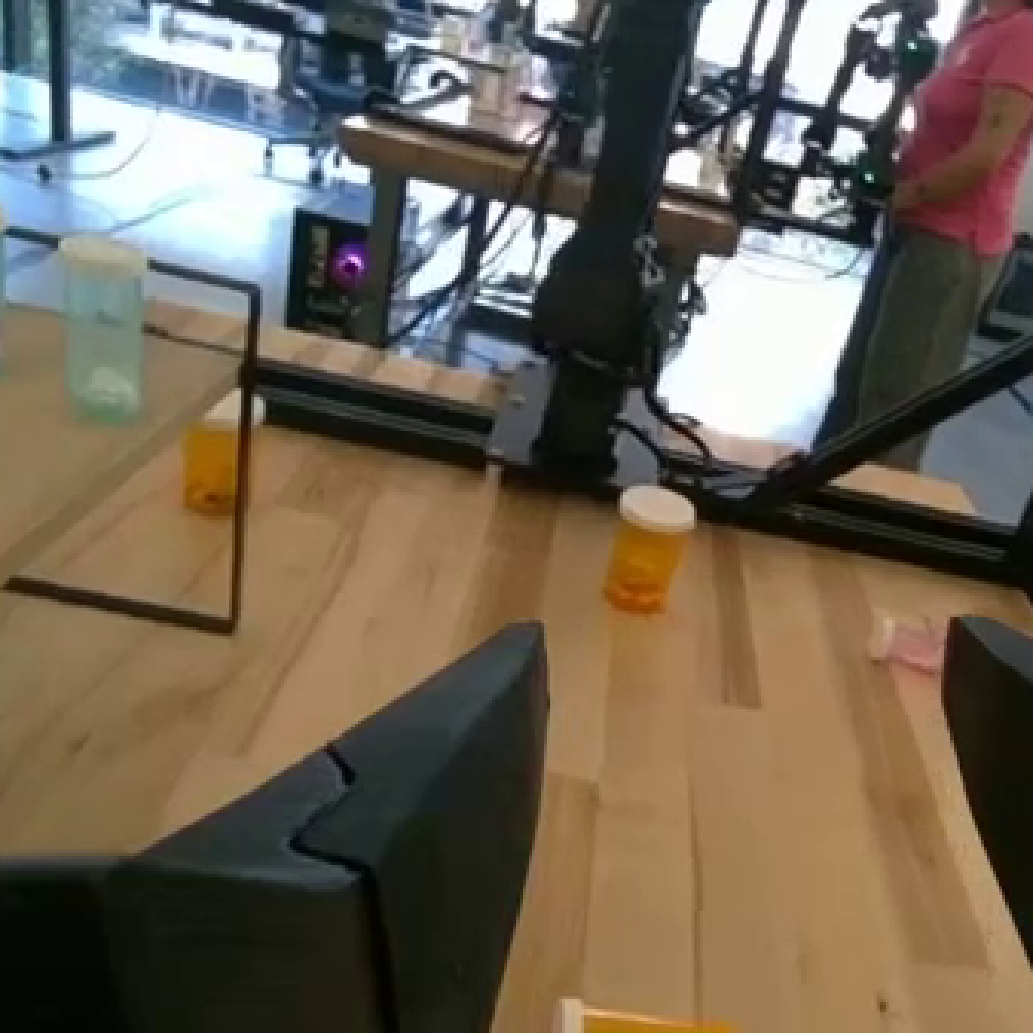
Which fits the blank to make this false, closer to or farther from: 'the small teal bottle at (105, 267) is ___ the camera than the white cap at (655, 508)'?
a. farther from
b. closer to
a.
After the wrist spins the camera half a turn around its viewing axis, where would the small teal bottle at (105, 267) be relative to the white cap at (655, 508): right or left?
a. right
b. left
a.
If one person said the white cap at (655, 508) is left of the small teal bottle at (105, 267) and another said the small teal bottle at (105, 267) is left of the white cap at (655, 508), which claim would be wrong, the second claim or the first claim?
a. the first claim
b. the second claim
a.
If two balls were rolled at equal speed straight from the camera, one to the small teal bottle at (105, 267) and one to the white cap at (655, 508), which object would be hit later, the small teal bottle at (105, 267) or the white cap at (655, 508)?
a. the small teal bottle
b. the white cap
b.
